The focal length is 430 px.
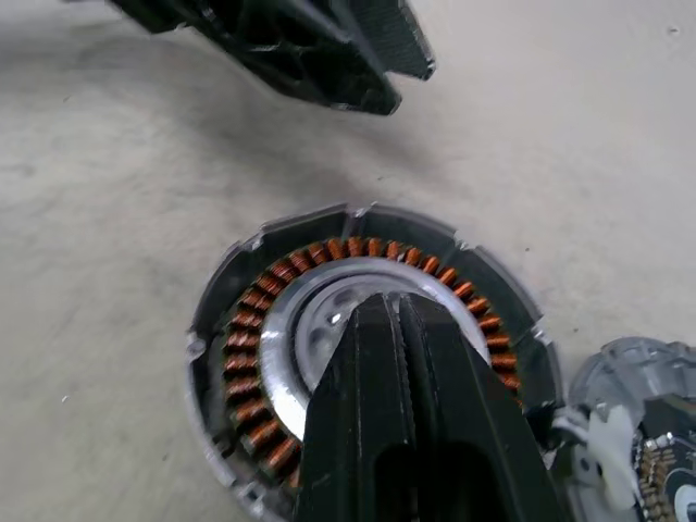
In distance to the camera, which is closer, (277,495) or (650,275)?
(277,495)

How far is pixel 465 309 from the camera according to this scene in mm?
114

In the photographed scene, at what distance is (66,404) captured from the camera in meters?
0.106

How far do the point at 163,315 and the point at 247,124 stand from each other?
98 mm

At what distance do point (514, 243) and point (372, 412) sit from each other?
12.8cm

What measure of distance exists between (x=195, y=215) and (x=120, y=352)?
0.054 m

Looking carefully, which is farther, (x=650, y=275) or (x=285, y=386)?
(x=650, y=275)

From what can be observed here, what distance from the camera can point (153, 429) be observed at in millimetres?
106

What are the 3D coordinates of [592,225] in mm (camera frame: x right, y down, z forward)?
(105, -15, 182)

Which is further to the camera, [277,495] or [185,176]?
[185,176]

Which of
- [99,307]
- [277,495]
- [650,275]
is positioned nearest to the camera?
[277,495]

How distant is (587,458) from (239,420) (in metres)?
0.077

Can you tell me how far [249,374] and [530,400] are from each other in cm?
6.9

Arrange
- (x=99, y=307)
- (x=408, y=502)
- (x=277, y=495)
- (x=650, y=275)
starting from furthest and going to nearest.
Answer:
(x=650, y=275) → (x=99, y=307) → (x=277, y=495) → (x=408, y=502)

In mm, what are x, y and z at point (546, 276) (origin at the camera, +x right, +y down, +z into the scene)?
(75, 6, 159)

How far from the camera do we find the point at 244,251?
115mm

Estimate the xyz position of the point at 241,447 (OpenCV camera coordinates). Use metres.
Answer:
(-0.022, 0.040, 0.093)

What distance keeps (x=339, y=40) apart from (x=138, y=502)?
0.116 m

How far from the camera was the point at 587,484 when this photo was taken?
0.091 m

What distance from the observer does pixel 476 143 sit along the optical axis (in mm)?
208

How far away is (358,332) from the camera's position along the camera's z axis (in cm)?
7.7

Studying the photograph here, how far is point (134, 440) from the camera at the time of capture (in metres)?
0.103

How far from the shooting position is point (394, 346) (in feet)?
0.234
